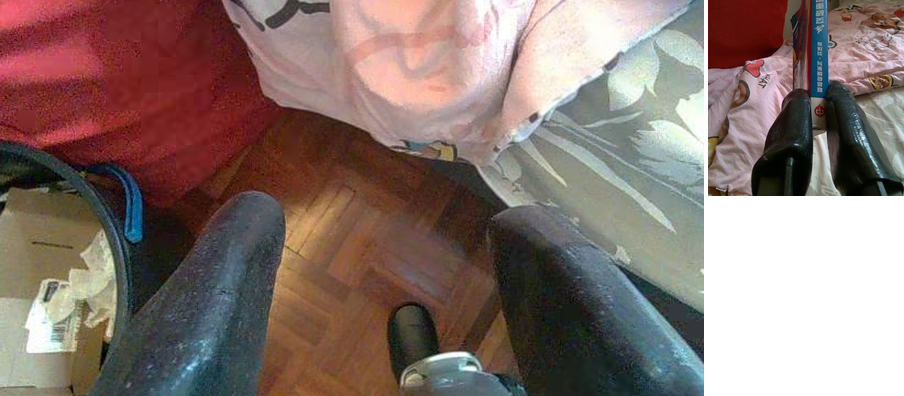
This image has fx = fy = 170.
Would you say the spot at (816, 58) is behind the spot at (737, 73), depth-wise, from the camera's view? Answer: No
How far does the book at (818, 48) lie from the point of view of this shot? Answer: 9.7 centimetres
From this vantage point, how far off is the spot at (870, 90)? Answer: 51.6 centimetres
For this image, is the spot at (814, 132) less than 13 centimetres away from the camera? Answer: Yes
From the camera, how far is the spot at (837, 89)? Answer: 8.6 centimetres
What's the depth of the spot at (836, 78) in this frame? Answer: 53.5 centimetres
